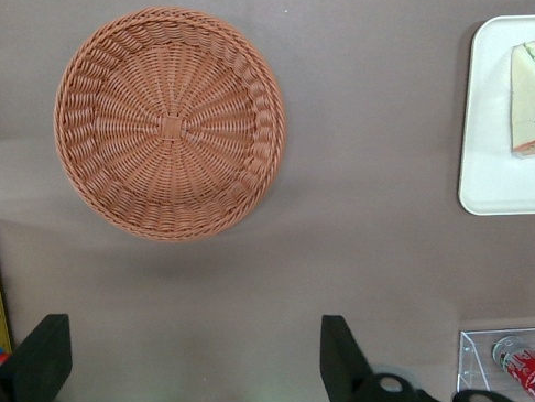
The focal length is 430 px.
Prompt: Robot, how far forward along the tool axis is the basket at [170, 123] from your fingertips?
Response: 43.0 centimeters forward.

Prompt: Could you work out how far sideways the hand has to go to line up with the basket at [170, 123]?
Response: My estimate is 6.7 centimeters left.

